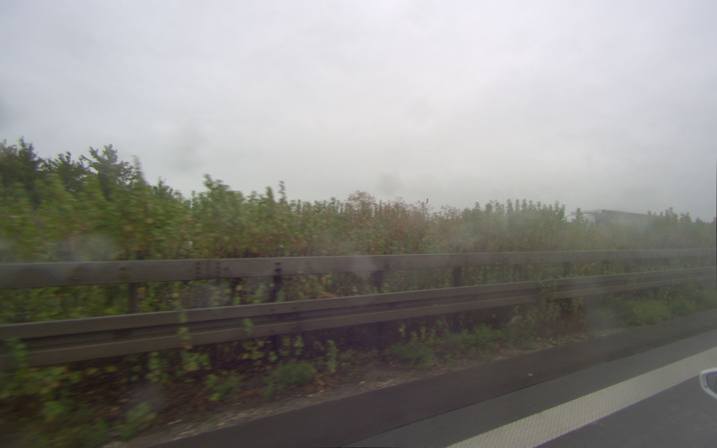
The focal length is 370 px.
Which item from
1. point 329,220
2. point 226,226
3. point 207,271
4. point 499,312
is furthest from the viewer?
point 499,312

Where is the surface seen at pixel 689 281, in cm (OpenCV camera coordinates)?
(690, 111, 772)

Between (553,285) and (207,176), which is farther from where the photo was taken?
(553,285)

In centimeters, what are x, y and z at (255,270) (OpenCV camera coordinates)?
(-106, 43, 369)

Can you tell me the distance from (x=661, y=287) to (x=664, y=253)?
3.44 feet

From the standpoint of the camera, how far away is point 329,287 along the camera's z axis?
158 inches

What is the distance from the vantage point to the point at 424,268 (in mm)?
5067

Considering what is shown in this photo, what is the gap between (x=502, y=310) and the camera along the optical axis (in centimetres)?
568

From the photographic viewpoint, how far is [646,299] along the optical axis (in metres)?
6.88

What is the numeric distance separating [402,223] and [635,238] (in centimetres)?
583

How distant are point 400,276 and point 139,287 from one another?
2.86 m

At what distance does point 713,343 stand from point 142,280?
707 centimetres

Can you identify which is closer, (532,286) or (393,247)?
(393,247)

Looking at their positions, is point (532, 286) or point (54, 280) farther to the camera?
point (532, 286)

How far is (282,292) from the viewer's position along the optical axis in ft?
12.2

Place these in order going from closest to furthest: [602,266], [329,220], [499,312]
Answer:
[329,220]
[499,312]
[602,266]

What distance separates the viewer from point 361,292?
435 cm

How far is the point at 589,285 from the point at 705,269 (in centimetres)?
530

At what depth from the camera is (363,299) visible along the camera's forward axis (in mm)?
4125

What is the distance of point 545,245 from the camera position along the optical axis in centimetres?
632

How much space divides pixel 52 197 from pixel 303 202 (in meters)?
30.4

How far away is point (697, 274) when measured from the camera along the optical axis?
8.63 m

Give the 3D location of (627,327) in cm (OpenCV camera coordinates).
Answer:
(451, 164, 623)
